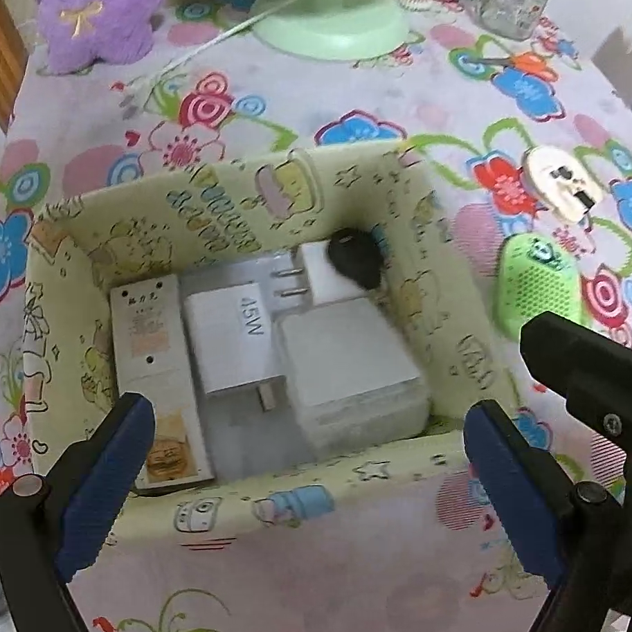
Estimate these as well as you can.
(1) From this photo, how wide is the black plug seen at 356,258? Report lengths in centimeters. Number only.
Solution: 3.5
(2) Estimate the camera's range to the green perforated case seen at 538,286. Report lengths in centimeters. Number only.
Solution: 27.4
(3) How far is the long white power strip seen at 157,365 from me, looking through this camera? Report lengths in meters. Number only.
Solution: 0.221
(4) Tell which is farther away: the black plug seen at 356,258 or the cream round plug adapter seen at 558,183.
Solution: cream round plug adapter
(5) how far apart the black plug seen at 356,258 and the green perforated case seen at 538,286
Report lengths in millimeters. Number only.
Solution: 143
